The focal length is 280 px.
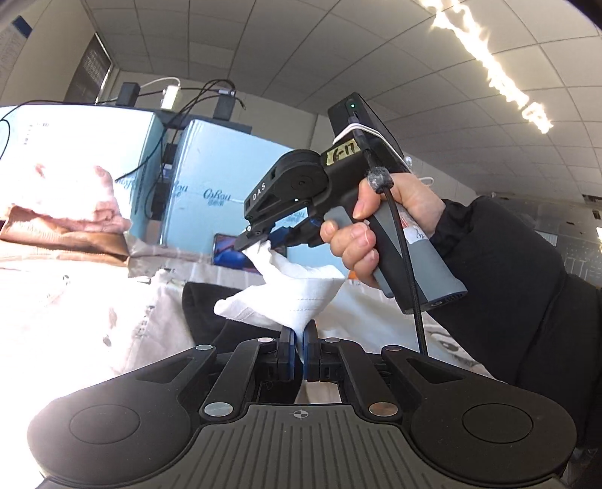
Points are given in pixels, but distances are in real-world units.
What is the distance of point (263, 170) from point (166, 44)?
3.302m

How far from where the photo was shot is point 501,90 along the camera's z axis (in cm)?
183.5

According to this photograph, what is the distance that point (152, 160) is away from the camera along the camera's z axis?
477 mm

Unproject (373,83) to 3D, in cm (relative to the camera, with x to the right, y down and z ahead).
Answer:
(80.5, -200.4, 268.7)

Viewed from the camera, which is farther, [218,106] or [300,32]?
[300,32]

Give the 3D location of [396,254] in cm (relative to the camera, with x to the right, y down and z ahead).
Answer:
(6.6, -0.3, 19.0)

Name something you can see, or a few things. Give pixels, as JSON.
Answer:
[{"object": "black sleeve", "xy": [507, 286]}, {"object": "black cable", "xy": [408, 278]}]

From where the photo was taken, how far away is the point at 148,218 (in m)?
0.539

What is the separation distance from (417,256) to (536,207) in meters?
6.437

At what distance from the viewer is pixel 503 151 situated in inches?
121.07

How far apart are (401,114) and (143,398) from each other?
404.9 cm

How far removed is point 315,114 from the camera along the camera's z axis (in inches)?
160.53

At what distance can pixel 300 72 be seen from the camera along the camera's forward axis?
283.1cm

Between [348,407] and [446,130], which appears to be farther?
[446,130]

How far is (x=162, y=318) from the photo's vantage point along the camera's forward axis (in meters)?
0.242

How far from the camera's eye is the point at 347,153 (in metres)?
0.199

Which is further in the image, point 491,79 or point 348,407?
point 491,79

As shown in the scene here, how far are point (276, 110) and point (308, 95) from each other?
66.3cm
